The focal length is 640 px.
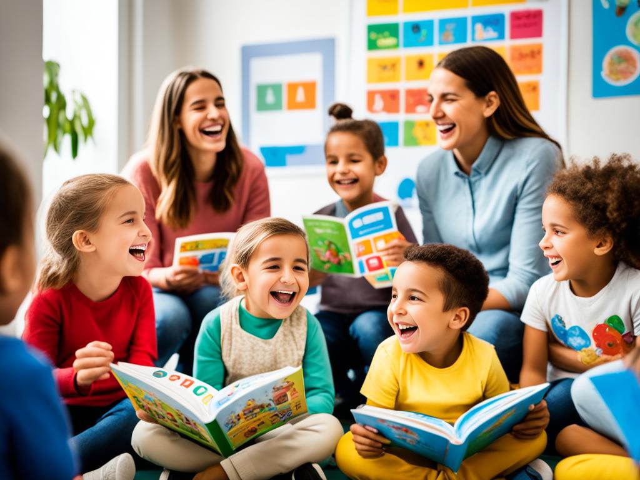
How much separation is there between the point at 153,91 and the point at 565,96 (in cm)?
184

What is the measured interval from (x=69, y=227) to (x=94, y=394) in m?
0.39

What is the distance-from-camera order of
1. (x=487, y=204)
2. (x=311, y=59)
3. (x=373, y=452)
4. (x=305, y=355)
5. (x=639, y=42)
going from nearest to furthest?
(x=373, y=452) < (x=305, y=355) < (x=487, y=204) < (x=639, y=42) < (x=311, y=59)

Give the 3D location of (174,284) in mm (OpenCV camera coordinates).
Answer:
(-439, 132, 1934)

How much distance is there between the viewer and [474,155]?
6.57 feet

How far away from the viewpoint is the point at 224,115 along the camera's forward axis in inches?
84.7

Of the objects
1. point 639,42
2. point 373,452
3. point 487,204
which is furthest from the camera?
point 639,42

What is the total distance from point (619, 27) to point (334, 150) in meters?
1.32

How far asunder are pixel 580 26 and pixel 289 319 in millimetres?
1860

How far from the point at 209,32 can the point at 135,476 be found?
2.33 m

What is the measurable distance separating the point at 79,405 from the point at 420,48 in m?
2.10

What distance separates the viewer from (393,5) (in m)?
2.88

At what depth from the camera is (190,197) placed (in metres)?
2.11

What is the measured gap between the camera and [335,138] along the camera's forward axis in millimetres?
2152

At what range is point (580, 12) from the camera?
2609 mm

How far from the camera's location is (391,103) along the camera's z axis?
2.91 metres

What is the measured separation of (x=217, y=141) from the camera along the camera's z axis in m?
2.12

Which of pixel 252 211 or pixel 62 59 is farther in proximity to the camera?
pixel 62 59

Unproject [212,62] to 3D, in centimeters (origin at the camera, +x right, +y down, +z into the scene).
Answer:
(-53, -88, 318)

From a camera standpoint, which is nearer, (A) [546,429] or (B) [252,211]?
(A) [546,429]

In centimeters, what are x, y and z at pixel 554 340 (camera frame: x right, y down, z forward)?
(60, 26, 164)

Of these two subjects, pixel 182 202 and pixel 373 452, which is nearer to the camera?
pixel 373 452

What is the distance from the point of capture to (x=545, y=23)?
8.73 feet
